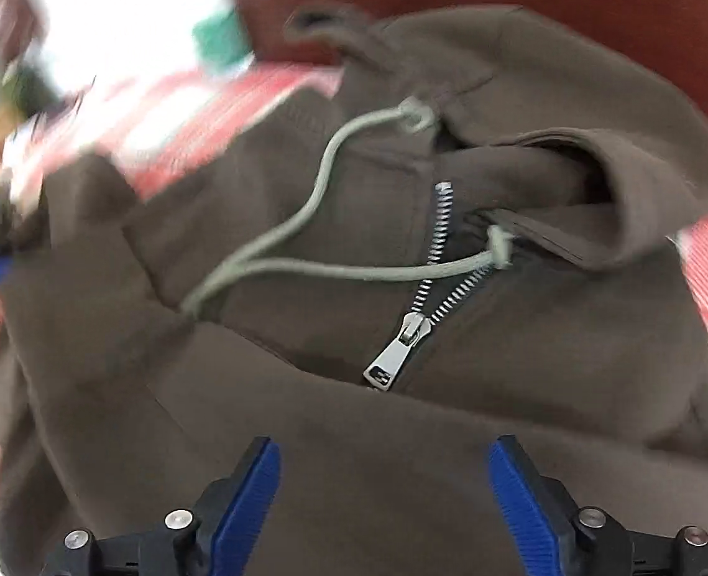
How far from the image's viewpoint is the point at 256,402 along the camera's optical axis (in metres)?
0.151

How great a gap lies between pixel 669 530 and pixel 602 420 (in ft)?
0.209

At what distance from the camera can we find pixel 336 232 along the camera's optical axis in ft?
0.665

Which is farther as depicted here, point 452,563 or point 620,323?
point 620,323

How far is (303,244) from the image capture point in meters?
0.203

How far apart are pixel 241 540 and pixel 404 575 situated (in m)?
0.073

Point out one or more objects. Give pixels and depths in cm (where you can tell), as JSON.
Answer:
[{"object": "pale drawstring", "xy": [316, 265], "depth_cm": 19.4}, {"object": "green-labelled bottle", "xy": [219, 30]}]

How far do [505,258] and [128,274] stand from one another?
0.675ft

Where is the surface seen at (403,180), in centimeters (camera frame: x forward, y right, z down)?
(20.4, 2.7, -5.9)

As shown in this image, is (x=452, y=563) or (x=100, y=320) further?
(x=100, y=320)

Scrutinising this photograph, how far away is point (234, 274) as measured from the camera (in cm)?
19.7

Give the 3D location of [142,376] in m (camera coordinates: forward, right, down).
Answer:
(0.168, -0.108, 0.041)

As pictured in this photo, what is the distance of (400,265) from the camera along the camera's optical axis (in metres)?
0.189

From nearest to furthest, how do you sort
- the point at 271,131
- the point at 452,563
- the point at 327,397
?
the point at 452,563 < the point at 327,397 < the point at 271,131

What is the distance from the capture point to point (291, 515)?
0.404 ft

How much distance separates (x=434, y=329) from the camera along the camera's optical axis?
0.172m

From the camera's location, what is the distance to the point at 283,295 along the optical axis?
7.57 inches

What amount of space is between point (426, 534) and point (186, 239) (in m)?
0.199
